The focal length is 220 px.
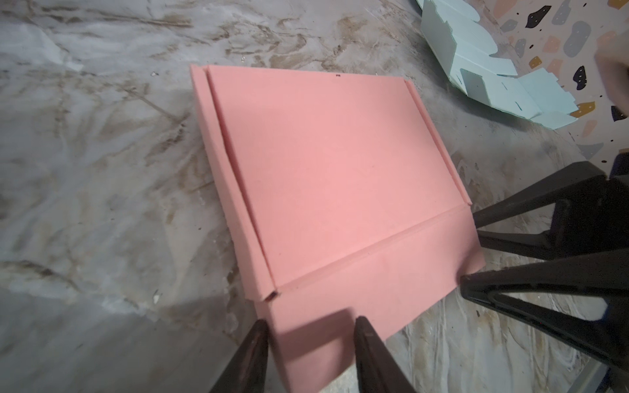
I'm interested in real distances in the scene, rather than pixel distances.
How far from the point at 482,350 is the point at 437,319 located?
47 millimetres

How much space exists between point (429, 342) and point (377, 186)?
0.359ft

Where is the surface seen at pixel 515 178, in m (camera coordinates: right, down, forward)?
(0.258, -0.022, 0.290)

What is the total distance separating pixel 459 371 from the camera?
0.150 meters

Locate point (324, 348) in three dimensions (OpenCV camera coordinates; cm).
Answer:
(0.4, 5.7, 8.7)

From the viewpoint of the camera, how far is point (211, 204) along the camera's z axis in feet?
0.411

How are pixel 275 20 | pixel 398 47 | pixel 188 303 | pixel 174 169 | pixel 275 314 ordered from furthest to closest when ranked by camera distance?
pixel 398 47
pixel 275 20
pixel 174 169
pixel 188 303
pixel 275 314

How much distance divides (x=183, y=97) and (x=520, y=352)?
1.030 feet

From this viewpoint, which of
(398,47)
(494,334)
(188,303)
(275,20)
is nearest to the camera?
(188,303)

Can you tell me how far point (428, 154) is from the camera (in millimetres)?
156

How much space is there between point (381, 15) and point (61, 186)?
36.5 cm

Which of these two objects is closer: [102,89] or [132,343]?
[132,343]

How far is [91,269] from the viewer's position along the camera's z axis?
9.4cm

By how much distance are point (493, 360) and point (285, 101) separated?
22.8 cm

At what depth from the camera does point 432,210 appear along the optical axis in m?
0.138

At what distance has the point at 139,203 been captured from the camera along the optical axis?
111 mm

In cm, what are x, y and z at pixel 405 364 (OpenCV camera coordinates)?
(5.7, 9.9, 13.5)

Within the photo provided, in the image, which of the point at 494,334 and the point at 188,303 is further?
the point at 494,334

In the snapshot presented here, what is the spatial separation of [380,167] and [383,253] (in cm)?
4.8

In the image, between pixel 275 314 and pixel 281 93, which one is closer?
pixel 275 314

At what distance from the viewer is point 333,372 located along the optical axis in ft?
0.284

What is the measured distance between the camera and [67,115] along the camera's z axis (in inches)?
4.47

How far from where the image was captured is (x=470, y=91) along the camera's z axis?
0.284m
